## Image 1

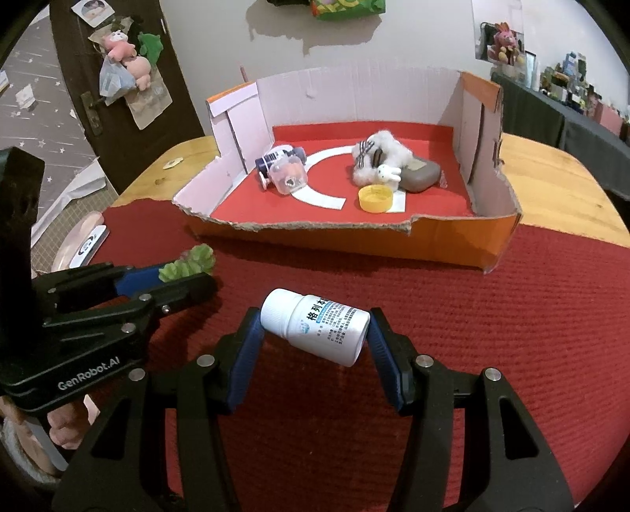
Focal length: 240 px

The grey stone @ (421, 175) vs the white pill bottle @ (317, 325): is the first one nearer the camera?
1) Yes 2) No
2)
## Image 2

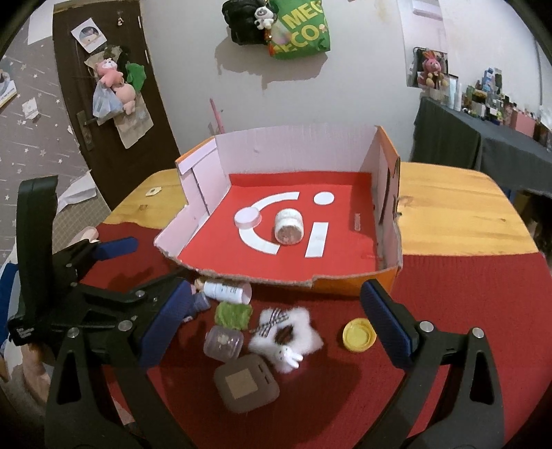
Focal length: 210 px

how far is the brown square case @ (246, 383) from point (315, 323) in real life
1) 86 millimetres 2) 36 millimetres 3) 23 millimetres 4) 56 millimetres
1)
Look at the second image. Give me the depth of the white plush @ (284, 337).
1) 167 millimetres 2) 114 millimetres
1)
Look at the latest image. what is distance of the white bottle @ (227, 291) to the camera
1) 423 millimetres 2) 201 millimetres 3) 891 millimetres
2)
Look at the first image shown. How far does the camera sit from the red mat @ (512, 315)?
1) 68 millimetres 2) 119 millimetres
2)
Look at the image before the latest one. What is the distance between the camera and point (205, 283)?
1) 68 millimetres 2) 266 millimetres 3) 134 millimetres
3)
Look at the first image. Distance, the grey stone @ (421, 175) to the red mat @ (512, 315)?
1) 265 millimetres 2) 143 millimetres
2)
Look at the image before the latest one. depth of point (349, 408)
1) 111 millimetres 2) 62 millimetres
1)
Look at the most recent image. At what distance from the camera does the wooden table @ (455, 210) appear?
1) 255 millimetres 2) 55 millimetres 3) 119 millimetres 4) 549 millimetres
1)
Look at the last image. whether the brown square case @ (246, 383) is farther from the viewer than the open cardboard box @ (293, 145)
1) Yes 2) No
2)
